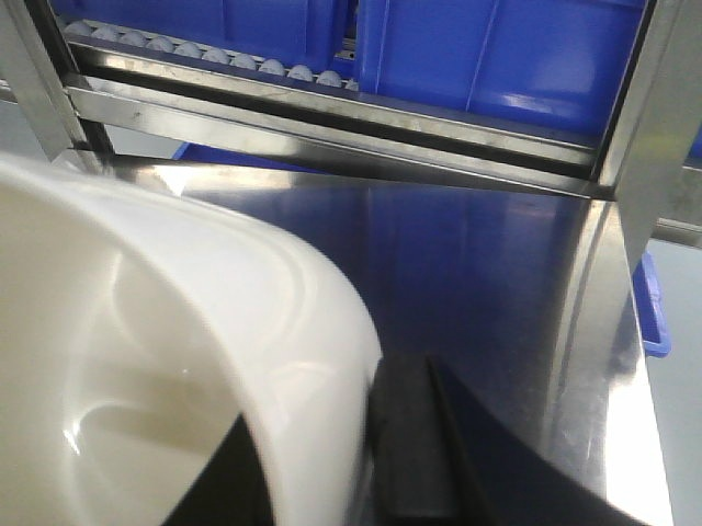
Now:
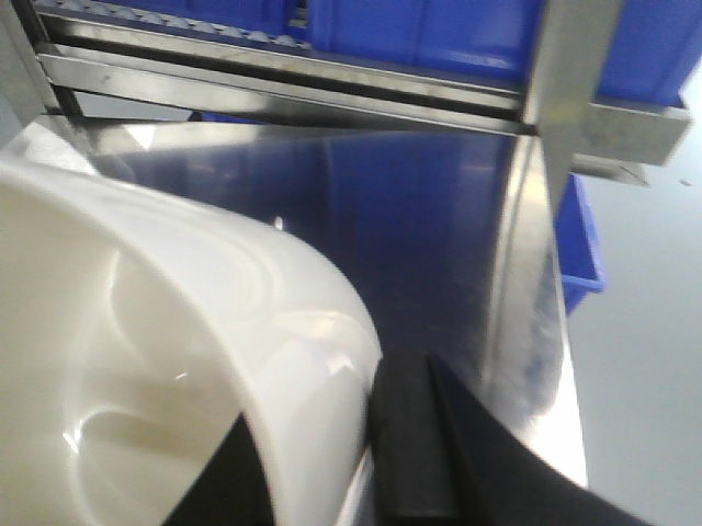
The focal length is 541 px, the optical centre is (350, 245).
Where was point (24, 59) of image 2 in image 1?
[51, 91]
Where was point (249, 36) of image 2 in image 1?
[291, 72]
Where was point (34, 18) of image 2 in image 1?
[63, 47]
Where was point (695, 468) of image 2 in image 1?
out of view
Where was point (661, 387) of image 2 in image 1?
out of view
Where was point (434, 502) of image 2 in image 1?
on the gripper
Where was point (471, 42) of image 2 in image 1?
[539, 89]
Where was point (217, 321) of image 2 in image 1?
on the gripper
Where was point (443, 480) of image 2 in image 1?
on the gripper
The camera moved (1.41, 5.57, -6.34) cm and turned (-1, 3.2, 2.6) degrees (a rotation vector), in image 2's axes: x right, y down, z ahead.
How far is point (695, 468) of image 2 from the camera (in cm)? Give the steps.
Same point in image 1: out of view, so can't triangulate
Depth ≈ 108.2 cm
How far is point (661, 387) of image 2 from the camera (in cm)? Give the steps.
Same point in image 1: out of view, so can't triangulate
Depth ≈ 123.0 cm
